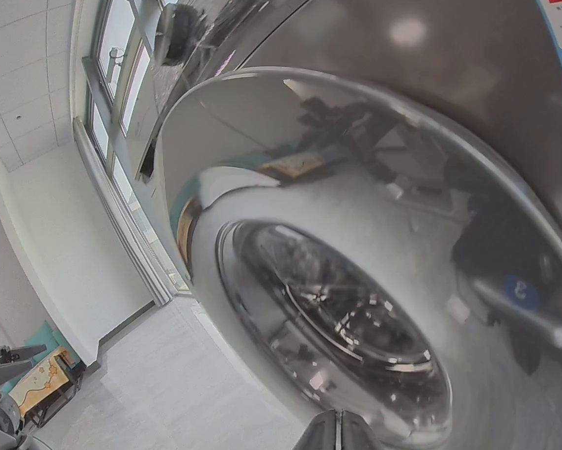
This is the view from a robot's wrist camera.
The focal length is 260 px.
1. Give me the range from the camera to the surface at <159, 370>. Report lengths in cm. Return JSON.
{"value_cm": 147.6}
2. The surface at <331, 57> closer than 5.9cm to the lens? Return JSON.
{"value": false}
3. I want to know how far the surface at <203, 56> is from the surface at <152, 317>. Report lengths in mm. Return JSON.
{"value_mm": 3544}
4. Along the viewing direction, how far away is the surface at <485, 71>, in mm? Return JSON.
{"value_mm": 84}
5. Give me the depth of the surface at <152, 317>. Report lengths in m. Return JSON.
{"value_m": 3.078}
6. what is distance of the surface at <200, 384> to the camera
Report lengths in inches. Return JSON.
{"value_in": 43.0}
